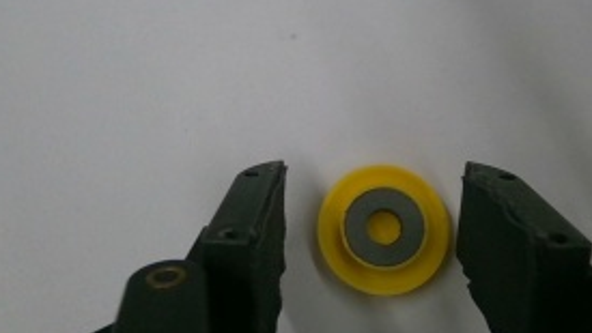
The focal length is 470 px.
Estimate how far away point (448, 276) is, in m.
0.108
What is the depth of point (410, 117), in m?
0.120
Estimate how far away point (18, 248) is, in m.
0.112
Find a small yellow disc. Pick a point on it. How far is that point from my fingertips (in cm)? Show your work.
Where the fingertips would meet: at (363, 190), depth ≈ 11.2 cm
Small yellow disc: at (382, 280), depth ≈ 10.3 cm
Ahead = object depth − fingertip depth = 10.3 − 11.2 = -0.9 cm
Right of the fingertips ≈ 0.3 cm
Down from the fingertips ≈ 1.9 cm
Straight-line distance = √(ahead² + right² + down²) = √((-0.9)² + 0.3² + 1.9²) = 2.1 cm
